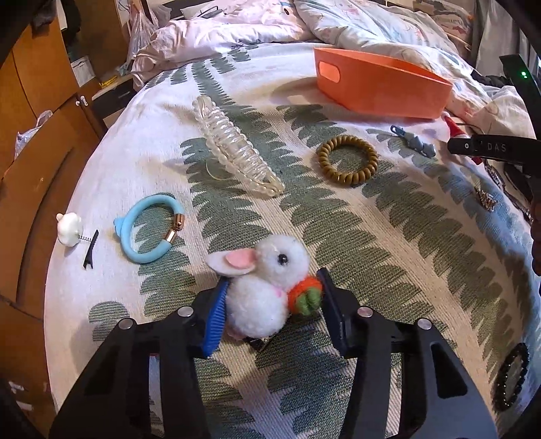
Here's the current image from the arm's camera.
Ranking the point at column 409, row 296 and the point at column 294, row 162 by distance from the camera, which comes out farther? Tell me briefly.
Farther: the point at column 294, row 162

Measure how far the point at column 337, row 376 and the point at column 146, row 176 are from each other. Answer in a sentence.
I'd say 24 cm.

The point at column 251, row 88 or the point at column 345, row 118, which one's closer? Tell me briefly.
Looks like the point at column 345, row 118.

